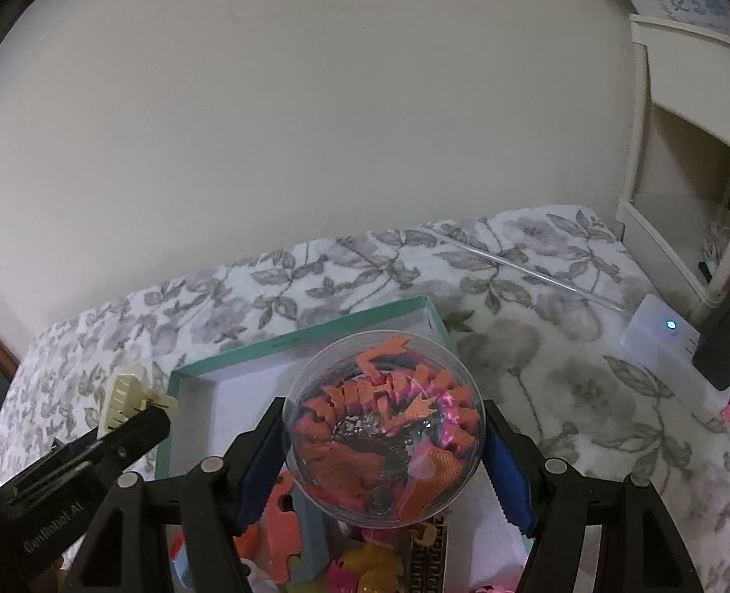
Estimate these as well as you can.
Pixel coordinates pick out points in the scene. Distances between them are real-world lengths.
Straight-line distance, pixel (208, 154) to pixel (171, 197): 85 millimeters.
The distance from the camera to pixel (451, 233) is 328 millimeters.
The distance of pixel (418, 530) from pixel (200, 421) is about 196 millimeters.
